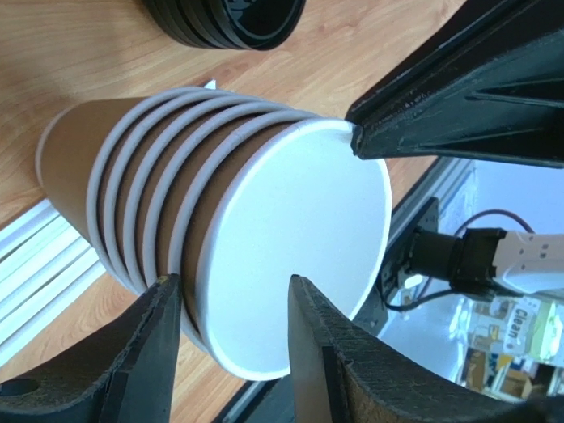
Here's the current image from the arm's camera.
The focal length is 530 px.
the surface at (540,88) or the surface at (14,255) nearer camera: The surface at (540,88).
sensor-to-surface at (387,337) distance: 750 mm.
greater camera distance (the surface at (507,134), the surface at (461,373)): The surface at (461,373).
